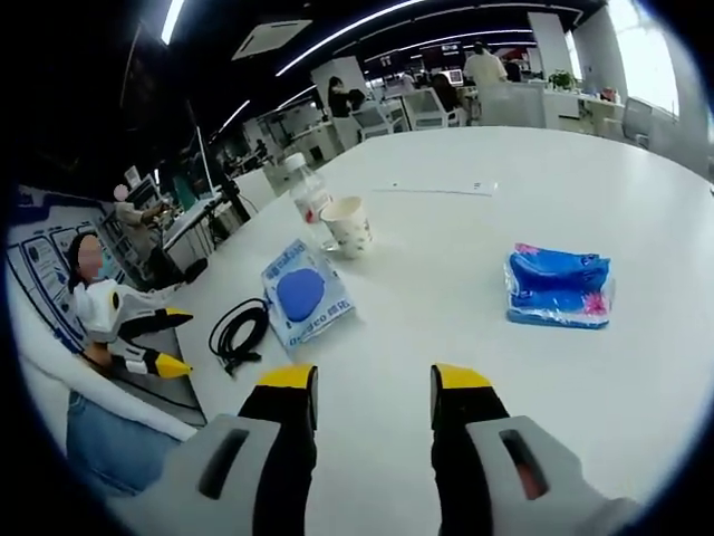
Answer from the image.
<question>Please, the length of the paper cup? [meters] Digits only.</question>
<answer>0.098</answer>
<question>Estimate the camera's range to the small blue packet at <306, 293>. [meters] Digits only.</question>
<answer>0.334</answer>
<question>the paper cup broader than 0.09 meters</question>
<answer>No.</answer>
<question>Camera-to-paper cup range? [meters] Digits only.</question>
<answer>0.328</answer>
